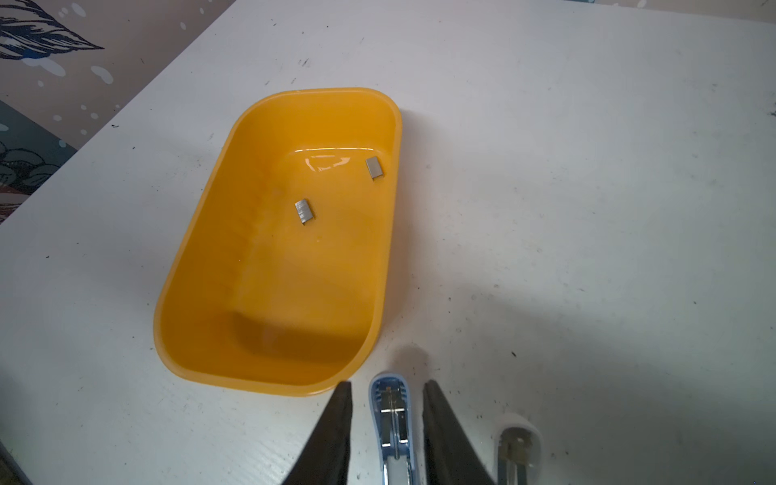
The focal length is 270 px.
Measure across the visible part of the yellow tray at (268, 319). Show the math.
Physical span ≈ 24.5 cm
Edge pixels: (259, 391), (294, 91)
Span in pixels = sqrt((294 - 259)^2 + (391 - 91)^2) = 302 px
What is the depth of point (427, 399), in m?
0.084
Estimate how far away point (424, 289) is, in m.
0.239
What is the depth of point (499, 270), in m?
0.238
